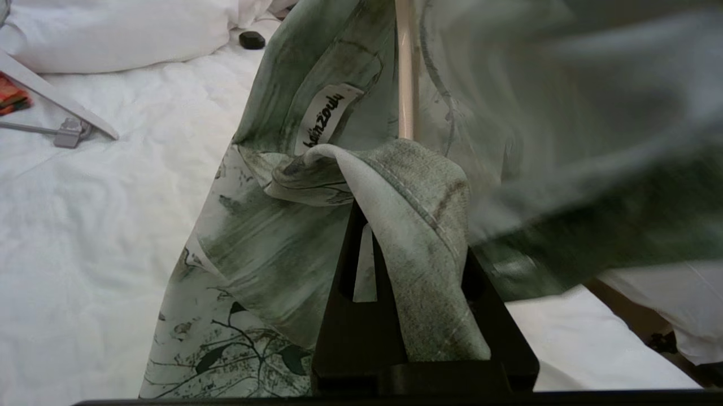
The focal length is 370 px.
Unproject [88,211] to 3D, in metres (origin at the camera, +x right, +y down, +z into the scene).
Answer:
(-0.336, 0.005, 0.450)

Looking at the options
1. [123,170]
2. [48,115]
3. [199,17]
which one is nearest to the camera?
[123,170]

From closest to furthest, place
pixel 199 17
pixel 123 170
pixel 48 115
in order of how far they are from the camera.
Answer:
pixel 123 170, pixel 48 115, pixel 199 17

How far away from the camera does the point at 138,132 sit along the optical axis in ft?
1.883

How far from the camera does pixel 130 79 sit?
0.678m

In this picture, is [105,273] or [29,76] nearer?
[105,273]

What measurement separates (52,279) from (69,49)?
44.4cm

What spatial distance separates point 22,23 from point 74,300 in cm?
49.4

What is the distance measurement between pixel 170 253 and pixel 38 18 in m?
0.482

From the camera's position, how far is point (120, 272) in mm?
401

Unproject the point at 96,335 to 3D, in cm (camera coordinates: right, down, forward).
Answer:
(-25.3, 12.3, 35.0)

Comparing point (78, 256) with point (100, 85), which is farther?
point (100, 85)

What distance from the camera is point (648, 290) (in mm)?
859

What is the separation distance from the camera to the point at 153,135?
0.576 meters

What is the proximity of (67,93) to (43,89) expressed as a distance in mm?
61

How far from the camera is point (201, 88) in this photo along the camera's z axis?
702mm

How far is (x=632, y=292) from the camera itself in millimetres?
895

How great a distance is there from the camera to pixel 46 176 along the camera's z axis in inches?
18.89

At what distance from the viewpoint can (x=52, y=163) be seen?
0.496 m

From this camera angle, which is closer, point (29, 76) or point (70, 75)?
point (29, 76)

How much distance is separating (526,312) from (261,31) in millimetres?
918

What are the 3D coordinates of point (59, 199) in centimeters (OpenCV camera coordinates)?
(-37.8, -1.0, 45.7)

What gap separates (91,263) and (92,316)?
6.9 cm
